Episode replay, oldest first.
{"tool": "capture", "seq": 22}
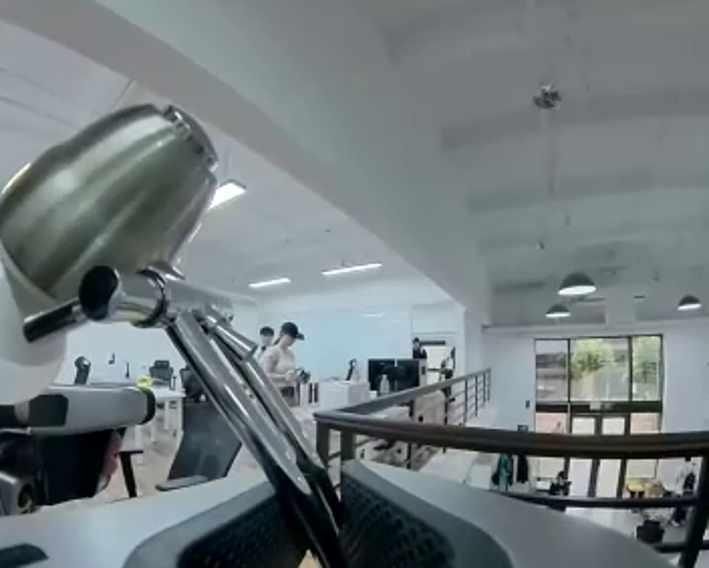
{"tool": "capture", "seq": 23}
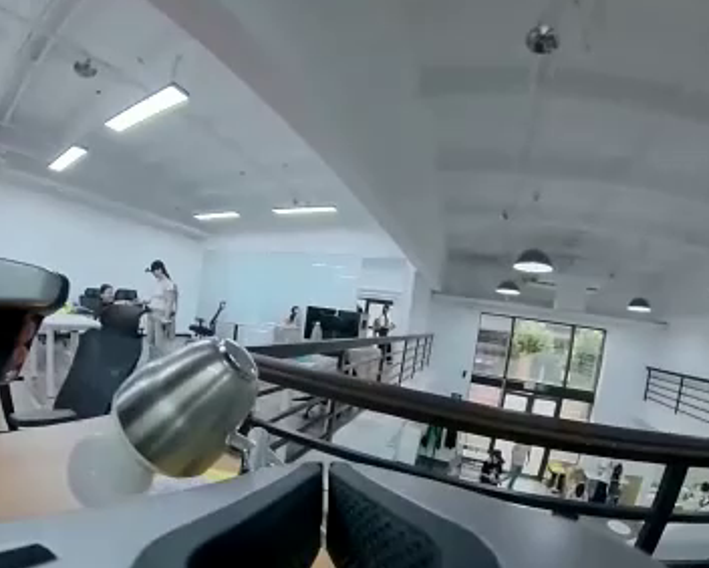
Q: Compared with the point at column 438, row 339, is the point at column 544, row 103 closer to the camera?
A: Yes.
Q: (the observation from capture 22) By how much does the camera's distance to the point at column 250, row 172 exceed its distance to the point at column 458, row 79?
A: My estimate is 4.5 ft.
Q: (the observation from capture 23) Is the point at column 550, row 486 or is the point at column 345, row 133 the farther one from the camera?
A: The point at column 550, row 486, I'd say.
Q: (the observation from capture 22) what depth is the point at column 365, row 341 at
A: I'd say 20.3 ft.
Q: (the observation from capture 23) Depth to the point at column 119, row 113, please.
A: It's about 7.8 ft away.
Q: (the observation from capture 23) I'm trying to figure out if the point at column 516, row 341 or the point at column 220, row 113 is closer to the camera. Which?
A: Closer: the point at column 220, row 113
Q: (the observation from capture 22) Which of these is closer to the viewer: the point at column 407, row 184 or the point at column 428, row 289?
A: Should be the point at column 407, row 184.
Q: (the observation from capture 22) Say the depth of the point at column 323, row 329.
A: About 21.4 ft.
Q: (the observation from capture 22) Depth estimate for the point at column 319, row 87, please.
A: Its depth is about 4.8 ft.
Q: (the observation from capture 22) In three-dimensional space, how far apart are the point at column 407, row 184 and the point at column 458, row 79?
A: ~4.1 ft
